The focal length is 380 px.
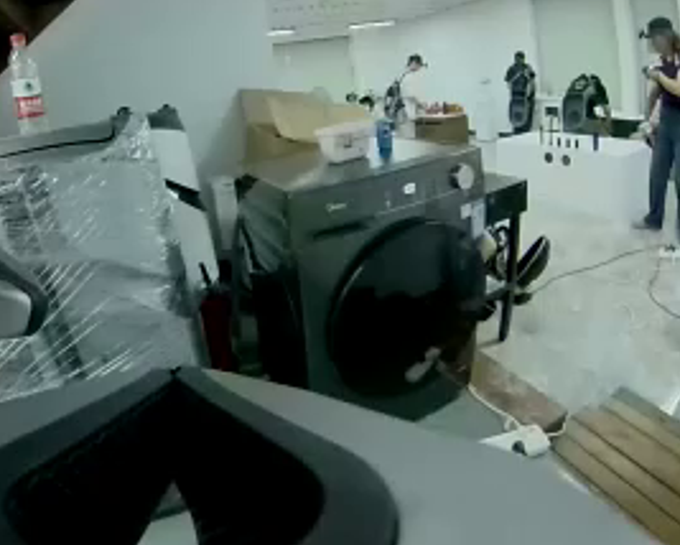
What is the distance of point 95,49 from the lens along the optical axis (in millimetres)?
1465

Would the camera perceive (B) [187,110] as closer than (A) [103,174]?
No

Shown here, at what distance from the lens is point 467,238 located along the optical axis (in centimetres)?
111.6

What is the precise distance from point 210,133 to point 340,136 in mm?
1244

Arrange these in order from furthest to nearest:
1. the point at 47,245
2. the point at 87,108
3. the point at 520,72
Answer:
the point at 520,72 > the point at 87,108 > the point at 47,245

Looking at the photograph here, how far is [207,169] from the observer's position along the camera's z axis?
204.7cm

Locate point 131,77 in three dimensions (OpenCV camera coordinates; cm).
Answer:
(-104.6, -102.3, 163.0)

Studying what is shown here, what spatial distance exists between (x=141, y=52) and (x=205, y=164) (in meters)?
0.74

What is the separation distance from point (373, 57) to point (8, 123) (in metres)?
5.58

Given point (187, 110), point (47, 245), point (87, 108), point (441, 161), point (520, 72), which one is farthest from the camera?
point (520, 72)

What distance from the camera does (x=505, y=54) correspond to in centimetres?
470.0

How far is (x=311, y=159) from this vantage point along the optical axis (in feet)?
4.00

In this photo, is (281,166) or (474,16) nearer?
(281,166)

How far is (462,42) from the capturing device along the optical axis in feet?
16.29

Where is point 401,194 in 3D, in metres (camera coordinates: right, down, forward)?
(0.154, -0.185, 0.976)

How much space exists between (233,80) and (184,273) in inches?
62.51

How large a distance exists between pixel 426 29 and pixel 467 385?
5.36 m

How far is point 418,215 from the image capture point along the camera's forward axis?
102.3cm

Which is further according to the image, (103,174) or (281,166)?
(281,166)

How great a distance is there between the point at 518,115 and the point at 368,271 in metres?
4.87

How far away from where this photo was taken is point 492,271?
2.46m

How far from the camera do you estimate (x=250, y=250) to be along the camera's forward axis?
1209mm

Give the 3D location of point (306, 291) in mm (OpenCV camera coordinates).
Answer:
(-77, 46, 954)
